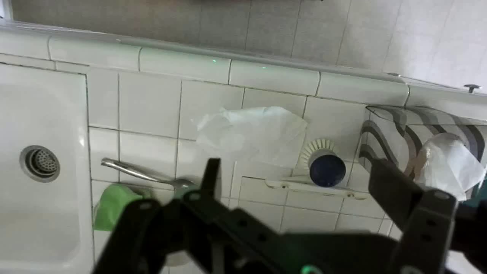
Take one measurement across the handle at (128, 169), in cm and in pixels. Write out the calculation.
Real size ≈ 13.5 cm
Endpoints: (101, 160), (168, 183)
Size in the image = sqrt((168 - 101)^2 + (183 - 160)^2) = 71 px
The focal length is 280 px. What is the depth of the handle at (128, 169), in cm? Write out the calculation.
Depth = focal length * real size / size in the image = 280 * 13.5 / 71 = 53.2 cm
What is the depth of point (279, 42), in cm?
136.4
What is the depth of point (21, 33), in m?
0.47
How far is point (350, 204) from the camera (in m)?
0.56
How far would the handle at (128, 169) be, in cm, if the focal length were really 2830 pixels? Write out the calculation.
Depth = focal length * real size / size in the image = 2830 * 13.5 / 71 = 538.1 cm
